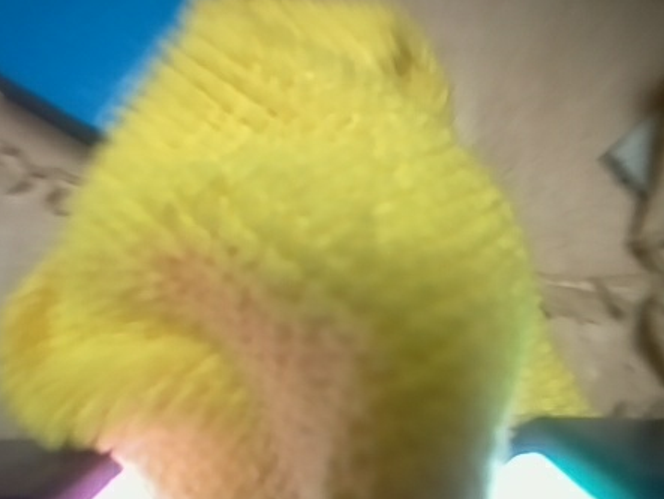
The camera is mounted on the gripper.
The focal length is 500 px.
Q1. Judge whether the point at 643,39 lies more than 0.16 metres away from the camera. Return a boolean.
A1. false

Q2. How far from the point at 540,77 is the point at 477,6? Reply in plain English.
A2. Best guess: 0.02 metres.

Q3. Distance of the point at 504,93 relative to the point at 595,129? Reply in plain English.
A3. approx 0.02 metres

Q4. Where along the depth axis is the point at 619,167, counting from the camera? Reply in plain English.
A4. Its depth is about 0.09 metres.

